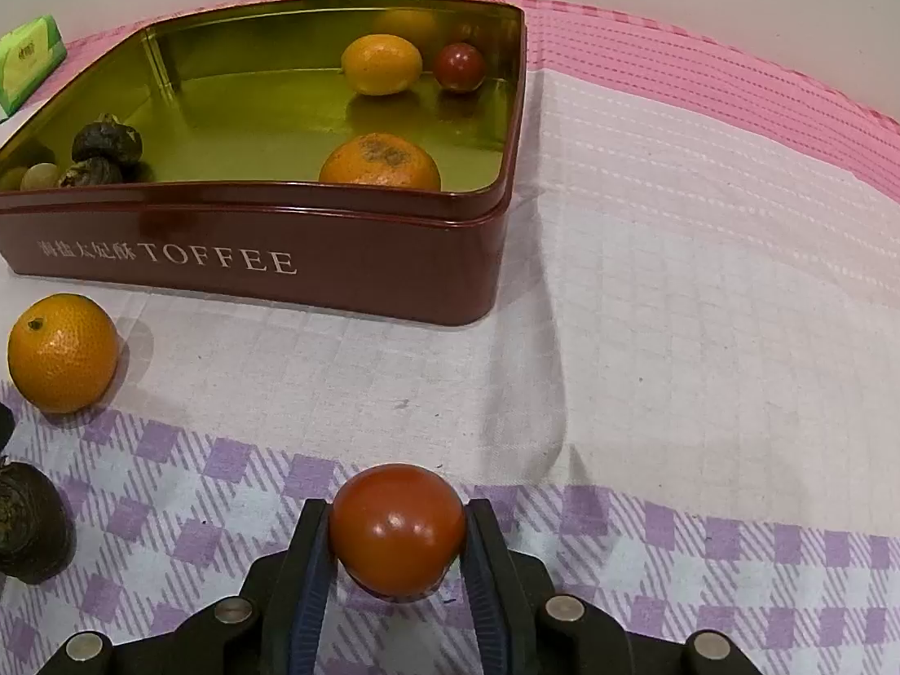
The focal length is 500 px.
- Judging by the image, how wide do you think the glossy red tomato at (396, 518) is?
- 2.9 centimeters.
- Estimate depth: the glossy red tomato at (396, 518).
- 10.2 centimeters.
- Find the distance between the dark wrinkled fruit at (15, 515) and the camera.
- 11.1 centimeters.
